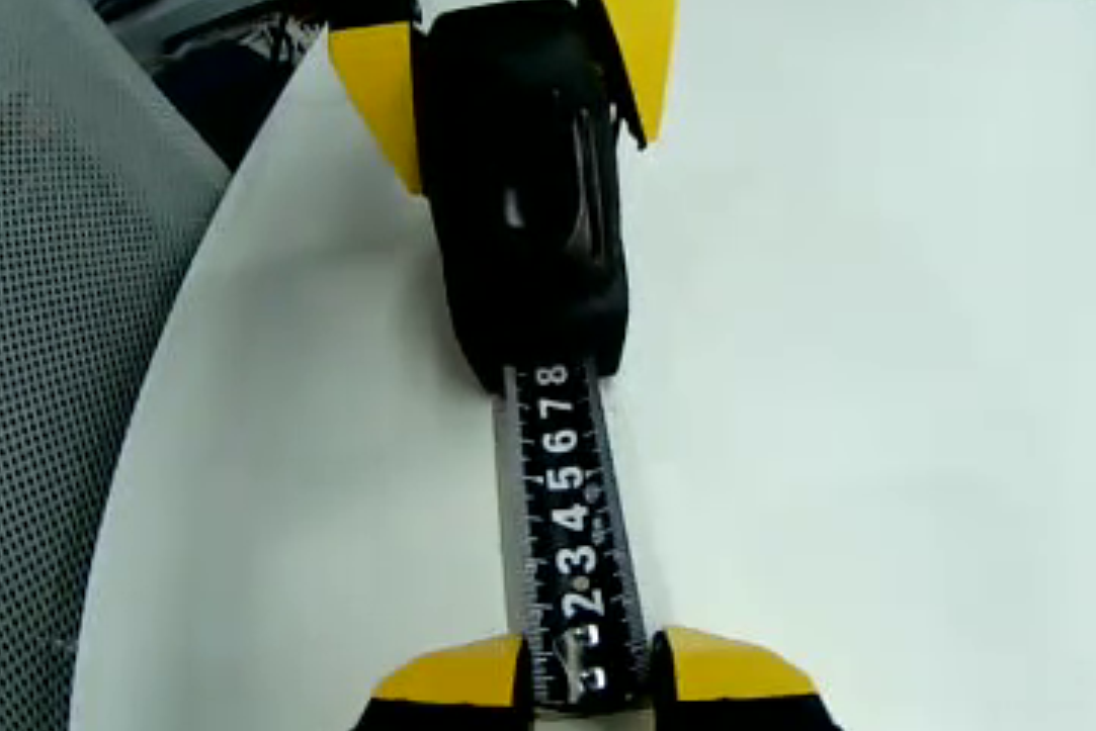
The tape measure is roughly 24 millimeters across.
The range from the camera to the tape measure is 124 millimeters.
